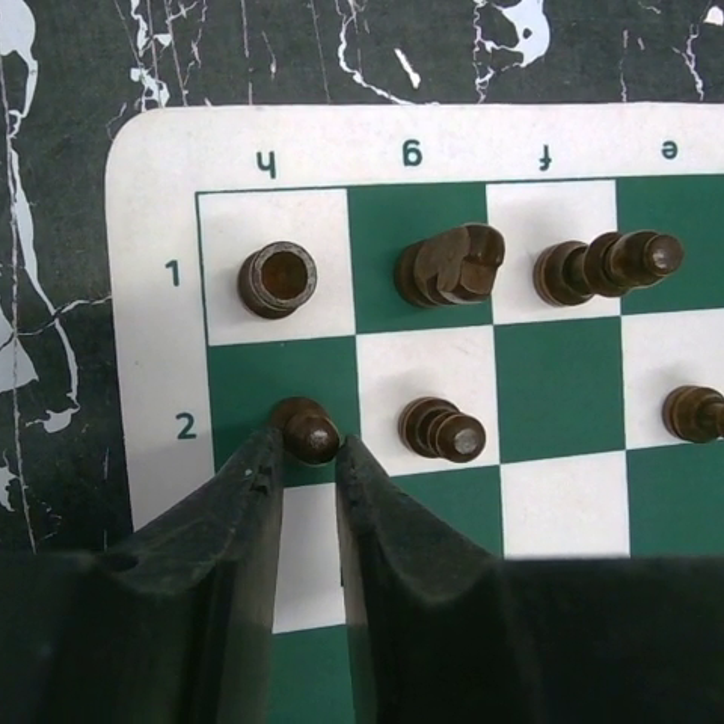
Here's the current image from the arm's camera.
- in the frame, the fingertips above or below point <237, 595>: Above.
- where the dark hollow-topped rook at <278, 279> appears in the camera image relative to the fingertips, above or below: Above.
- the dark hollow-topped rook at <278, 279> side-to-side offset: Left by 0.6 centimeters.
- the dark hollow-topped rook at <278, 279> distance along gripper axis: 1.8 centimeters.
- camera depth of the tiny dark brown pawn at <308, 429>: 14.9 centimeters.
